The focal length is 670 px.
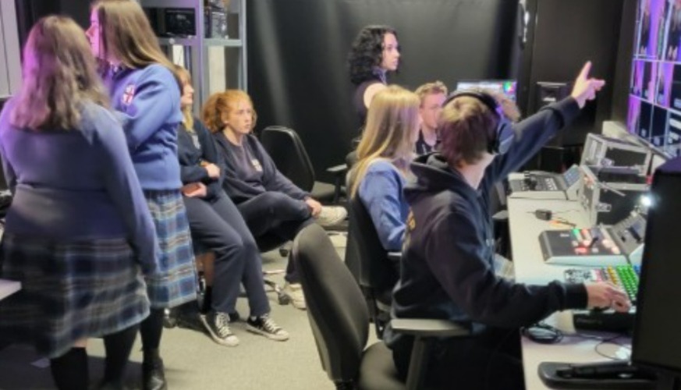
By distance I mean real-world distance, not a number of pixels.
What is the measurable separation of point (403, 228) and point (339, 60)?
11.0ft

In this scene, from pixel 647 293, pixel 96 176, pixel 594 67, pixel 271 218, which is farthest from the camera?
pixel 594 67

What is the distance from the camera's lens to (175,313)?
11.1ft

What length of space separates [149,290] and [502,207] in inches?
77.2

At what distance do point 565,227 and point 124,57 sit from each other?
1822 millimetres

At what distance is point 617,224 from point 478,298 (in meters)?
1.22

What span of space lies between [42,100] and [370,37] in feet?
9.14

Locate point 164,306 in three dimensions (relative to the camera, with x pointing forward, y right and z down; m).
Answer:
(2.54, -0.66, 0.42)

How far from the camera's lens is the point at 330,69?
550 cm

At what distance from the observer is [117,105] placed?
2.40 metres

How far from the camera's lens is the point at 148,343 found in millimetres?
2635

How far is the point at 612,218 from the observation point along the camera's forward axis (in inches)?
103

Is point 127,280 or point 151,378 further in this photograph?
point 151,378

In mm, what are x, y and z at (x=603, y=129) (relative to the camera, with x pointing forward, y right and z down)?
(4387, 1714, -425)

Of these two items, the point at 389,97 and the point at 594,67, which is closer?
the point at 389,97

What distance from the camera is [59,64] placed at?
2049 millimetres

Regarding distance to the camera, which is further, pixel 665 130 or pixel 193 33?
pixel 193 33

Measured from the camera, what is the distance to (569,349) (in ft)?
5.20

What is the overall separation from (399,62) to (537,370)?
388 centimetres

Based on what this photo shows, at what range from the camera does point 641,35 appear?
12.1ft

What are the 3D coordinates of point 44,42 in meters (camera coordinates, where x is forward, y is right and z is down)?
(2.05, -0.90, -0.47)

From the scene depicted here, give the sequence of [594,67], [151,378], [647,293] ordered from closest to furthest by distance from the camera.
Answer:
[647,293], [151,378], [594,67]

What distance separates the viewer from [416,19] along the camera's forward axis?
17.5ft
